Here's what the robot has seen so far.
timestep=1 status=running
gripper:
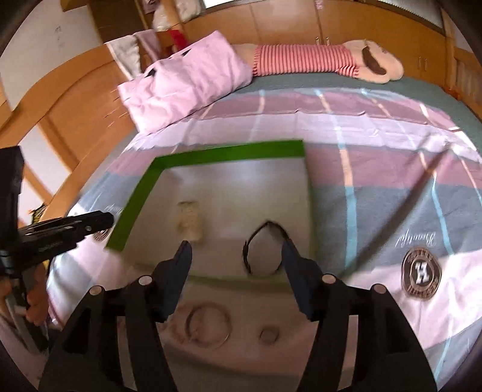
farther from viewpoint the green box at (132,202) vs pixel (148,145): pixel (148,145)
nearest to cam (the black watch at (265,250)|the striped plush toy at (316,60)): the black watch
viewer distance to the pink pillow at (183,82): 555 millimetres
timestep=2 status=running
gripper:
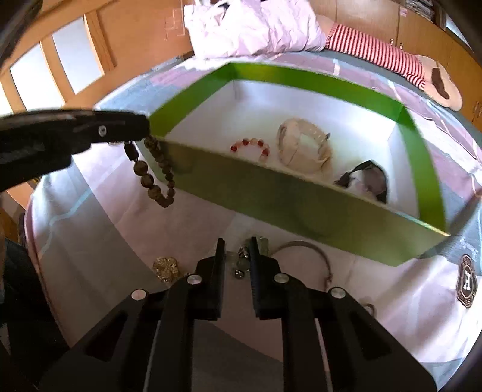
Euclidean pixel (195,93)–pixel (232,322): 244 millimetres
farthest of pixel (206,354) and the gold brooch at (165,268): the gold brooch at (165,268)
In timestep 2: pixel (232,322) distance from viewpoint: 116 millimetres
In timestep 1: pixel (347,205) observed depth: 242 millimetres
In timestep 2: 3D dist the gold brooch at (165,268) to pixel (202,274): 71 millimetres
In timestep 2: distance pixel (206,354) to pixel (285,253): 105 millimetres
